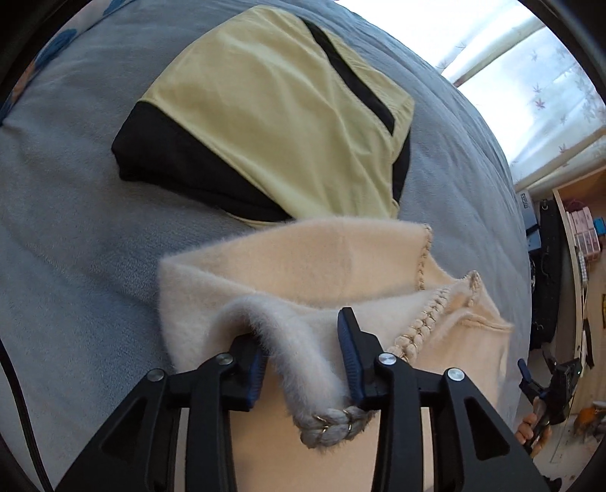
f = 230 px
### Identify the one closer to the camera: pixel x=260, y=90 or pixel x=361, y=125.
Looks like pixel x=260, y=90.

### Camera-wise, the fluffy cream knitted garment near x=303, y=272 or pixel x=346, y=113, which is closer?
It looks like the fluffy cream knitted garment near x=303, y=272 is nearer.

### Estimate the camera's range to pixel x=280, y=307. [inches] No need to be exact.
4 inches or so.

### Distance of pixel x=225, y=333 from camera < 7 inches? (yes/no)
Yes.

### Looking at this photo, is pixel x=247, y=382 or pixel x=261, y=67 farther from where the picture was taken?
Pixel x=261, y=67, it's more distant.

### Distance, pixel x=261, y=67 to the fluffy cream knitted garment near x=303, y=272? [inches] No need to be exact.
They're about 7 inches apart.

